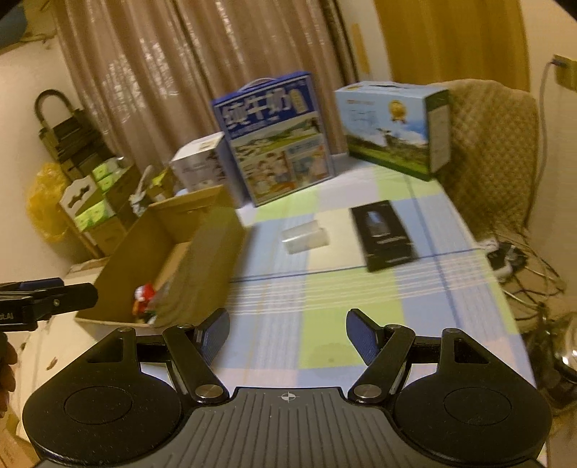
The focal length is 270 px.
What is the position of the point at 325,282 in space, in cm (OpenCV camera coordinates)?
(6.1, 5.7, 44.0)

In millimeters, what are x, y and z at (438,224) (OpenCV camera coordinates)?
(285, -46, 454)

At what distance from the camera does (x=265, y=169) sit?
61.8 centimetres

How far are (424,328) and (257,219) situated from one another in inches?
17.46

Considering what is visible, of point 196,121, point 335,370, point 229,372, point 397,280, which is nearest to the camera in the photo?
point 335,370

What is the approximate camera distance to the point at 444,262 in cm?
39.1

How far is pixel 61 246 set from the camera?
1.361 m

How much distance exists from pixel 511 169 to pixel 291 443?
96.8 centimetres

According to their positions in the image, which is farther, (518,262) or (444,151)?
(518,262)

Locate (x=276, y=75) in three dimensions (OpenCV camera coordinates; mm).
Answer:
(-67, -1014, 1340)

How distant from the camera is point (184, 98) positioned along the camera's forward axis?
1437mm

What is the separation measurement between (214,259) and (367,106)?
1.619 ft

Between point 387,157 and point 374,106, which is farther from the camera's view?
point 387,157

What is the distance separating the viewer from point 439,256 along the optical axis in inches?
15.85

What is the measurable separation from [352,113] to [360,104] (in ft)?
0.141

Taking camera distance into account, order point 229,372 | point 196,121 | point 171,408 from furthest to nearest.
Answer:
1. point 196,121
2. point 229,372
3. point 171,408

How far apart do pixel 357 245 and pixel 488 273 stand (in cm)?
24.2

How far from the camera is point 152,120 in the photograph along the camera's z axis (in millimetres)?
1516

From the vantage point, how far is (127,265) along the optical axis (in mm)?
493

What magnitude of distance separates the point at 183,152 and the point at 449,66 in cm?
77.8

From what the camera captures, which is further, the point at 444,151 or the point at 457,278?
the point at 444,151

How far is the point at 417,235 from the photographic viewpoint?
1.487 ft

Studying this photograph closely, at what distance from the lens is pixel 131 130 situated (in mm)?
1575
